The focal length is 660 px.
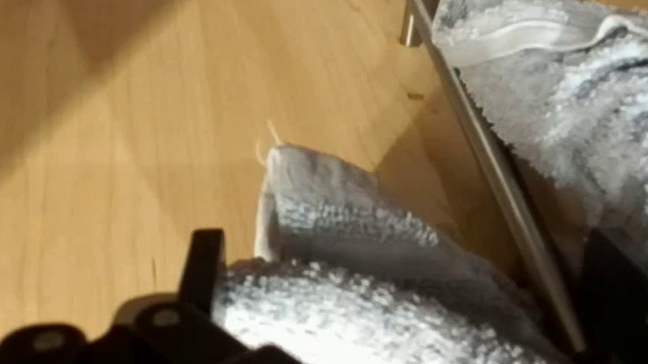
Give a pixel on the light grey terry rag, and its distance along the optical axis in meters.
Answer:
[606,98], 0.187 meters

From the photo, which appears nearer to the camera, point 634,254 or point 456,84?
point 634,254

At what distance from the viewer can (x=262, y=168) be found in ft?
0.835

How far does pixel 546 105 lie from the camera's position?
0.199 metres

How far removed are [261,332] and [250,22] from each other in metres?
0.195

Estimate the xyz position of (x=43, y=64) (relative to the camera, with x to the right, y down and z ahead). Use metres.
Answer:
(-0.126, -0.053, 0.291)

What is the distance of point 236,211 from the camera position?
24.1 centimetres

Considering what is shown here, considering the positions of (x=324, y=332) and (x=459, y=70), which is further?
(x=459, y=70)

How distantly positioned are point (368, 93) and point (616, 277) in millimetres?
153

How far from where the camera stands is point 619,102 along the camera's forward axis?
0.184 m

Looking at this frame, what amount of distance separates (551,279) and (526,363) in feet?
0.134

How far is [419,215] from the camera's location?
0.243m

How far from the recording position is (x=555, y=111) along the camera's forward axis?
0.641 feet

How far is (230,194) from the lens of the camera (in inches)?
9.72

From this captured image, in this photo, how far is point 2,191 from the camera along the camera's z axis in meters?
0.246

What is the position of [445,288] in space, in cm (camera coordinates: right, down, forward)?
(3.2, 2.8, 17.6)

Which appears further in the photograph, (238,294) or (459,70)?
(459,70)

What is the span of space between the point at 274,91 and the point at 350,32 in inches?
2.02
